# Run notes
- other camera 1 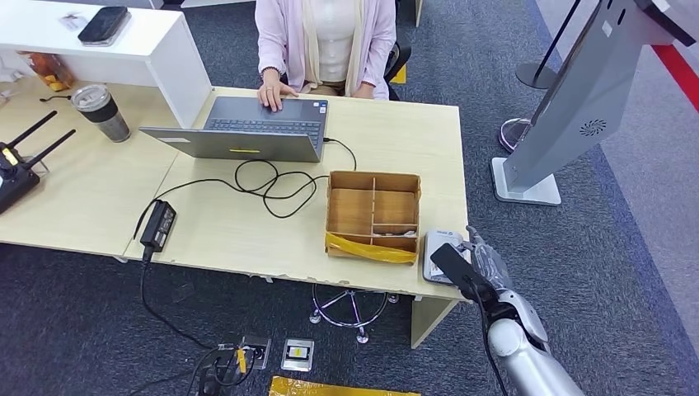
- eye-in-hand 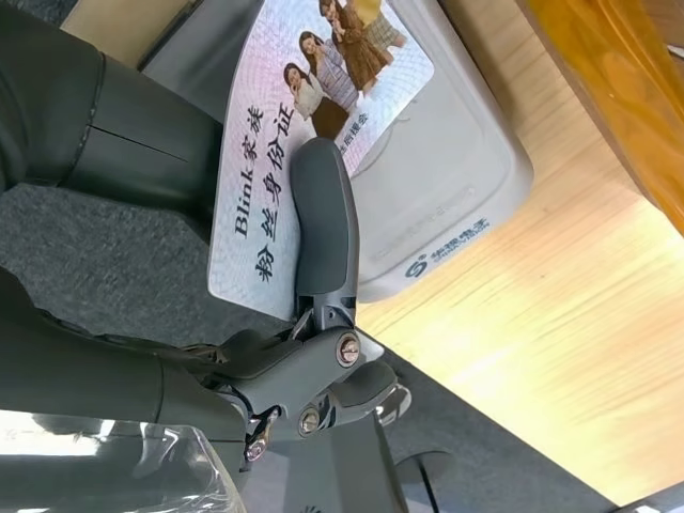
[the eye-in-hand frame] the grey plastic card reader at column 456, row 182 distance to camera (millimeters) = 152
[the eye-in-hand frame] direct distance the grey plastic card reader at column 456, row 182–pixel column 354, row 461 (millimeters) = 1042
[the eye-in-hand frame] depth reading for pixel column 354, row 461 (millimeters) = 1066
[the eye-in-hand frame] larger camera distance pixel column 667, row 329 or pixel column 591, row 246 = pixel column 667, row 329
